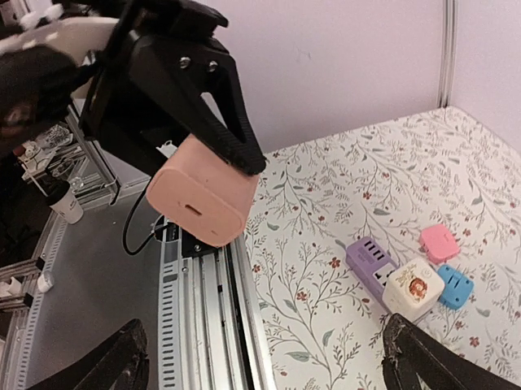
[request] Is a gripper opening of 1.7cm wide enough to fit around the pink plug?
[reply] No.
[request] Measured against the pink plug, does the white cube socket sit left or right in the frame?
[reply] Right.
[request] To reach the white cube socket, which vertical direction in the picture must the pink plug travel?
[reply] Down.
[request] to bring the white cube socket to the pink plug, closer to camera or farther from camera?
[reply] Closer.
